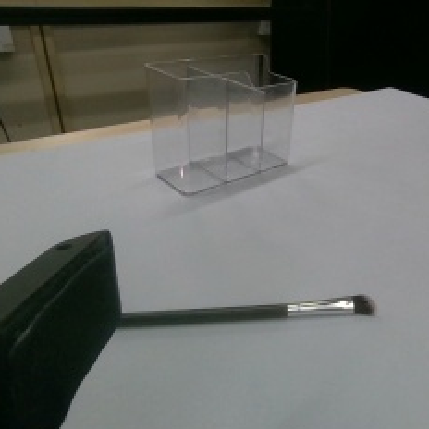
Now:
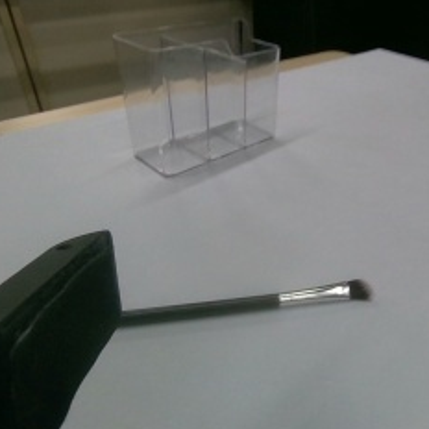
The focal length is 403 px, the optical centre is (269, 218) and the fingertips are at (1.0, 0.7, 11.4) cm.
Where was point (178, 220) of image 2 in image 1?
[193, 235]
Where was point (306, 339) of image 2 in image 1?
[311, 346]
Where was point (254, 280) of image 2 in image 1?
[262, 290]
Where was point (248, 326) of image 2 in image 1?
[256, 332]
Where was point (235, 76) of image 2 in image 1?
[254, 106]
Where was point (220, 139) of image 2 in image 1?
[237, 163]
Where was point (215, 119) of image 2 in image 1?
[233, 144]
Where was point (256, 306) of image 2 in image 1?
[265, 315]
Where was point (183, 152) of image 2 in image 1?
[202, 173]
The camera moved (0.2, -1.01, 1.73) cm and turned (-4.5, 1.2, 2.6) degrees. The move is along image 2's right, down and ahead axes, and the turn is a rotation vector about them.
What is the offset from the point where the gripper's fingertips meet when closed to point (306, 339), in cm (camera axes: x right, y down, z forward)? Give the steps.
Match in image 1: (311, 346)
Lens distortion: small
With the camera's turn undone = (311, 346) rotated by (4.5, -1.2, -2.6) degrees = (307, 310)
Shift in y = 310 - 339 = -29 px
Pixels from centre = 310 - 218 = 92 px
Depth = (focal length * move down - pixels from centre * move ahead) / shift = (403 * (-1.01) - 92 * 1.73) / (-29) = (-407.03 - 159.16) / (-29) = -566.19 / (-29) = 19.5 cm
Right of the camera = (x - centre x) * depth / focal length = (306 - 269) * 19.5 / 403 = 1.8 cm
Down from the camera = (y - centre y) * depth / focal length = (339 - 218) * 19.5 / 403 = 5.9 cm
Offset = (right, down, depth) - fingertips = (1.8, 5.9, 19.5) - (1.0, 0.7, 11.4) = (0.8, 5.2, 8.1) cm
Between the fingers? no
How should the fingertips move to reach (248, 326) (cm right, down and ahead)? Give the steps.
Match in image 1: (256, 332)
Lens distortion: small
With the camera's turn undone = (256, 332) rotated by (4.5, -1.2, -2.6) degrees = (252, 299)
Shift in y = 299 - 326 = -27 px
Pixels from centre = 299 - 218 = 81 px
Depth = (focal length * move down - pixels from centre * move ahead) / shift = (403 * (-1.01) - 81 * 1.73) / (-27) = (-407.03 - 140.13) / (-27) = -547.16 / (-27) = 20.3 cm
Right of the camera = (x - centre x) * depth / focal length = (248 - 269) * 20.3 / 403 = -1.1 cm
Down from the camera = (y - centre y) * depth / focal length = (326 - 218) * 20.3 / 403 = 5.4 cm
Offset = (right, down, depth) - fingertips = (-1.1, 5.4, 20.3) - (1.0, 0.7, 11.4) = (-2.1, 4.7, 8.9) cm
Between the fingers? no
